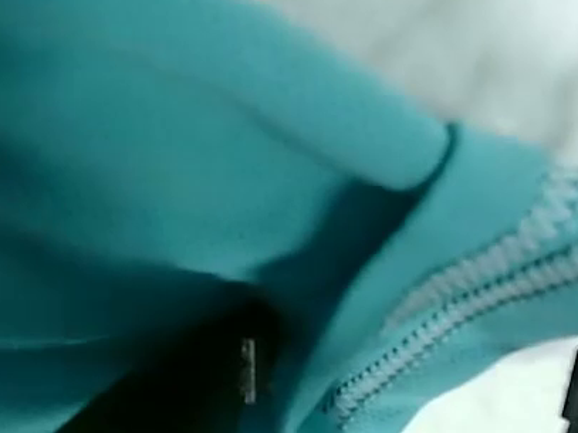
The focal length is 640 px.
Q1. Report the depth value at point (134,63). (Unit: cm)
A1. It's about 8.7 centimeters away.

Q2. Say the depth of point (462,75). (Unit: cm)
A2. Around 8.8 centimeters.

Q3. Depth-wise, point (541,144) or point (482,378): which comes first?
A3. Point (541,144) is nearer the lens.

